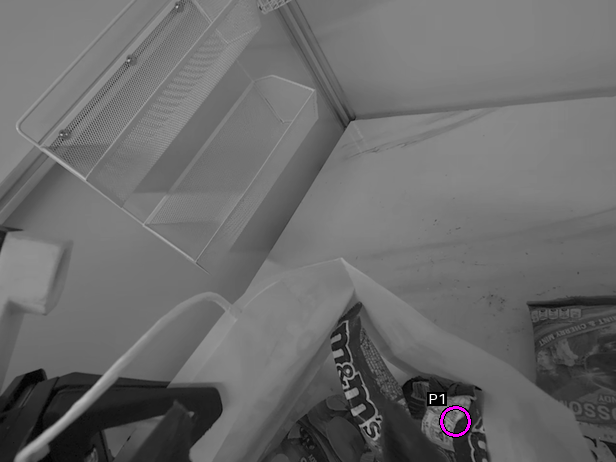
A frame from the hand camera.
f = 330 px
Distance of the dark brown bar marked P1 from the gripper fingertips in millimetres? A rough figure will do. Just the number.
175

